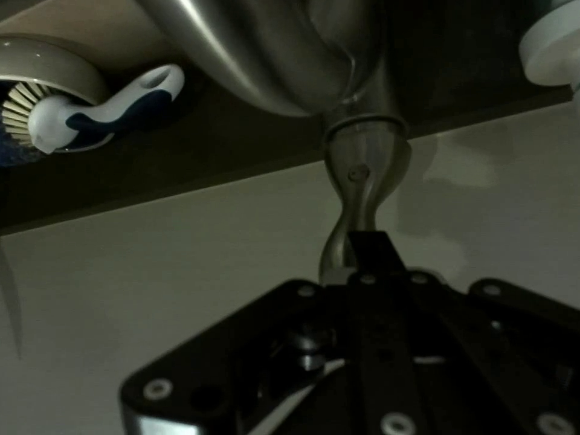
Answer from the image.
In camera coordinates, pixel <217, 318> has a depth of 38.4cm.
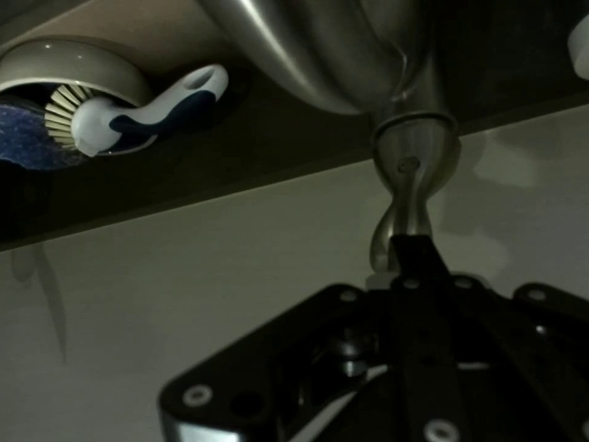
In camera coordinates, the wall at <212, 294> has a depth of 42.3cm.
